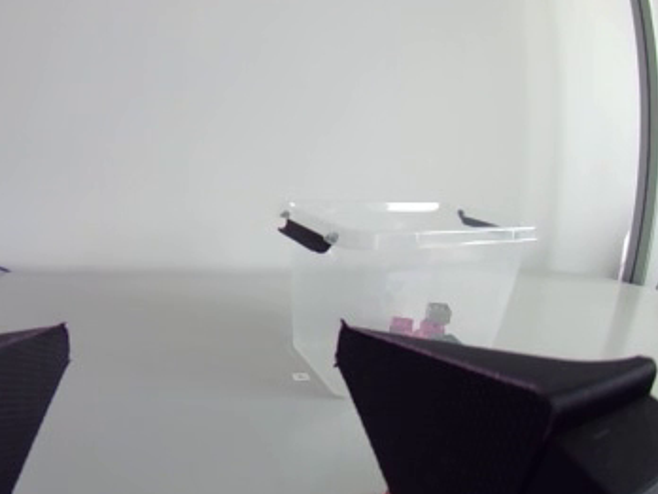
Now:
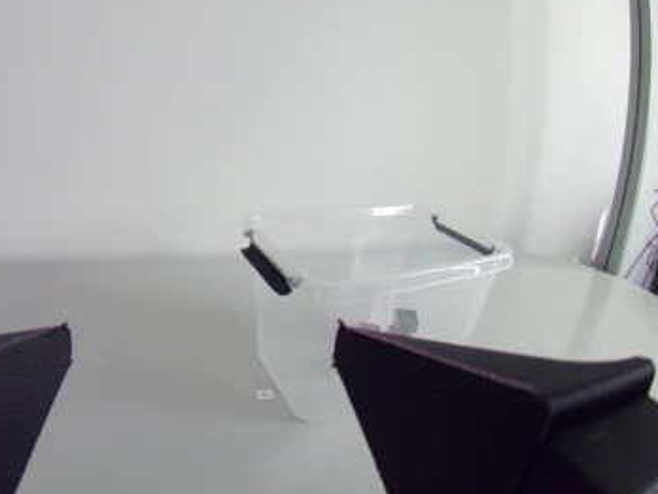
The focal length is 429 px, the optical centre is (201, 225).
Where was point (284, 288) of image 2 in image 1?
[323, 246]
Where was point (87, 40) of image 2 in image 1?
[129, 57]
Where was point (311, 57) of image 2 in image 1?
[337, 76]
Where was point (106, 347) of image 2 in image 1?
[137, 337]
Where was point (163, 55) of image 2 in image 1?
[199, 72]
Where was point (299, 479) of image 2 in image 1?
[337, 452]
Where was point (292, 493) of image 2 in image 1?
[330, 463]
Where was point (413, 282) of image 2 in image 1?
[444, 242]
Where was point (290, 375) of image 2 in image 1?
[325, 351]
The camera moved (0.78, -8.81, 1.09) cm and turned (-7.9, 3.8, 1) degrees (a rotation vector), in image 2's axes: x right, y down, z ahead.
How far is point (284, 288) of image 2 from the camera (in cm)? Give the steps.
Match in image 1: (323, 246)
Lens distortion: small
Corrected for the turn = (323, 246) rotated by (7.9, -3.8, -1) degrees = (293, 185)
Disparity in y = 185 - 288 = -103 px
Pixels from centre = 185 - 225 = -40 px
Depth = (focal length · move down - pixels from centre · move ahead) / disparity = (429 · (-8.81) - (-40) · 1.09) / (-103) = (-3779.49 - (-43.6)) / (-103) = -3735.89 / (-103) = 36.3 cm
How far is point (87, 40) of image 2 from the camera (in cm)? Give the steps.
Match in image 1: (129, 57)
Lens distortion: too large to triangulate
Estimated depth ≈ 65.7 cm
